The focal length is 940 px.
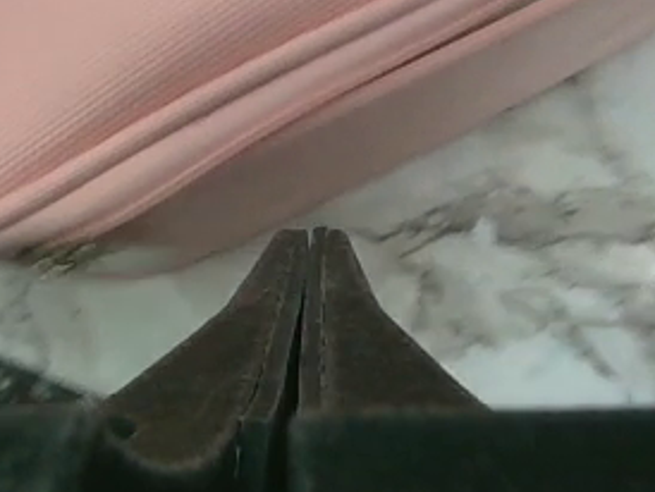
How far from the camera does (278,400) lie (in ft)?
0.279

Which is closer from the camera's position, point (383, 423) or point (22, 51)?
point (383, 423)

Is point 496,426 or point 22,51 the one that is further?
point 22,51

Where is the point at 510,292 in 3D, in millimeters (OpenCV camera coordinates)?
(46, 11, 240)

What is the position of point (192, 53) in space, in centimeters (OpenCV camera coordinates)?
(-2.2, -3.2, 15.3)

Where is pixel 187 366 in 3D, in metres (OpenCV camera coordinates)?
(-0.014, 0.012, 0.094)

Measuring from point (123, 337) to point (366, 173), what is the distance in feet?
0.260

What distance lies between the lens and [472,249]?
24.3 centimetres

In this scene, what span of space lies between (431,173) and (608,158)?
46 millimetres

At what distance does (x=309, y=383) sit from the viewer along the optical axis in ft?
0.290

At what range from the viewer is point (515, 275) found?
0.789ft

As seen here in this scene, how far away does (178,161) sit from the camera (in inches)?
6.26

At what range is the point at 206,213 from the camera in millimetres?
210

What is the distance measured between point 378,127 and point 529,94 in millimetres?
52

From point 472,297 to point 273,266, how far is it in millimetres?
123

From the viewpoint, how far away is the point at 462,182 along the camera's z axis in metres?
0.246

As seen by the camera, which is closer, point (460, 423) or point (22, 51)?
point (460, 423)

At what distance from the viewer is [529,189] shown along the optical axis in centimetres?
24.3

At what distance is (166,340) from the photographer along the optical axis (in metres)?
0.253

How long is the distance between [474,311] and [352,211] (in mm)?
41
